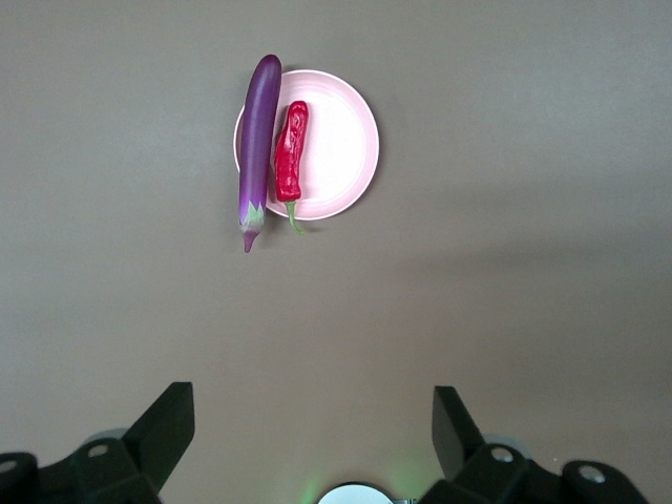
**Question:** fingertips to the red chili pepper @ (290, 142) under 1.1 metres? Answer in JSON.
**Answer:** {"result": true}

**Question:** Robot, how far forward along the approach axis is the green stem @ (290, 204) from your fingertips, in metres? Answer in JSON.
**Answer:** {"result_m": 0.412}

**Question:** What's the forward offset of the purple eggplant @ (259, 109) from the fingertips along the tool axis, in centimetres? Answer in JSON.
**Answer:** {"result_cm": 35.9}

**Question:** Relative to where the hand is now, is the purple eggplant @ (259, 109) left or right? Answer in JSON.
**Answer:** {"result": "left"}

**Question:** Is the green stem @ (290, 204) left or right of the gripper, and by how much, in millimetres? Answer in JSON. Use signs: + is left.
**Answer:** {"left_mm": 58}

